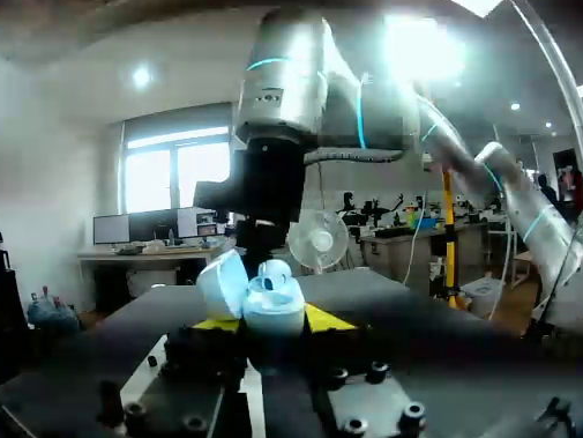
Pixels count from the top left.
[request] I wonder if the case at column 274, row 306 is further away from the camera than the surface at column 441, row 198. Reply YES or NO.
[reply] NO.
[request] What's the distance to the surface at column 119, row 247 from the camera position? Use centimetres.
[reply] 222.2
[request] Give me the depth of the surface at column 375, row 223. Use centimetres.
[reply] 193.7
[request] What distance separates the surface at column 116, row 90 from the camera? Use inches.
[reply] 73.7
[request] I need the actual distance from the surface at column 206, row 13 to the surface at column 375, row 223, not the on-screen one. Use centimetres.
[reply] 220.5
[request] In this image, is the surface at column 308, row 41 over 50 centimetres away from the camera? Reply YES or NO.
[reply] NO.
